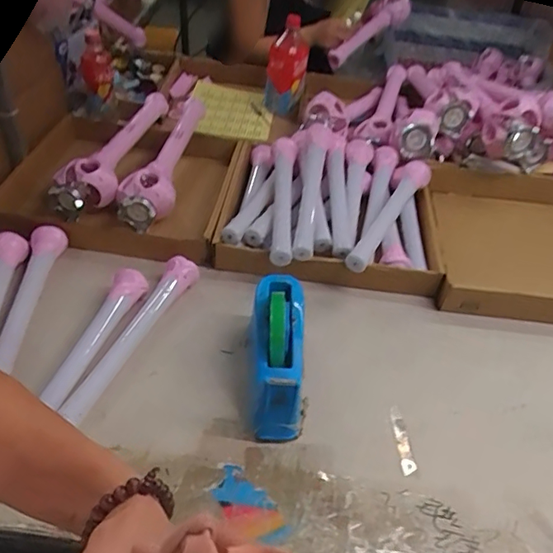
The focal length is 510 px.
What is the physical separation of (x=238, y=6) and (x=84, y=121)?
31.13 inches

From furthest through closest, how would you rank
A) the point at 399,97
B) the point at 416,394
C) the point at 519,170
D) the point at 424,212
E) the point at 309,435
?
the point at 399,97
the point at 519,170
the point at 424,212
the point at 416,394
the point at 309,435

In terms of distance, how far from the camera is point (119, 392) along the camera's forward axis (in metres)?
0.684

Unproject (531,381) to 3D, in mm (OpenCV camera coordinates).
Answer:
(372, 154, 744)

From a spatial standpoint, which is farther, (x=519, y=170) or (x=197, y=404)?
(x=519, y=170)

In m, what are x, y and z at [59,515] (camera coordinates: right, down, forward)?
(-0.137, 0.151, 0.323)

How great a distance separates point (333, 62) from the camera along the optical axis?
1.515 meters

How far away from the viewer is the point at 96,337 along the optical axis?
755mm

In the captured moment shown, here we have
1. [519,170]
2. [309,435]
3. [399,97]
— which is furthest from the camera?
[399,97]

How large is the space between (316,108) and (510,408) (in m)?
0.764

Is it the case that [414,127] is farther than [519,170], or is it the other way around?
[519,170]

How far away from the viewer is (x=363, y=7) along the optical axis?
1.613 m

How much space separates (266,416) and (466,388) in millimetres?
311

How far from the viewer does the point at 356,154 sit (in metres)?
1.096

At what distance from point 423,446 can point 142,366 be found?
38.9cm

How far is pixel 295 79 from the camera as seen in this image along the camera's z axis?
4.228ft

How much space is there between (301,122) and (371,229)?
34.8cm

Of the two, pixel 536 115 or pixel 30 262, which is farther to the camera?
pixel 536 115

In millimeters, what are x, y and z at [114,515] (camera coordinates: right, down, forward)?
(-96, 142, 303)

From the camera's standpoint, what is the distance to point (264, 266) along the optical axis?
2.728 ft

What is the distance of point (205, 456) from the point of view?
618 mm

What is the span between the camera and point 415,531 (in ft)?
1.863

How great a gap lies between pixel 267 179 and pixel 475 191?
455 mm
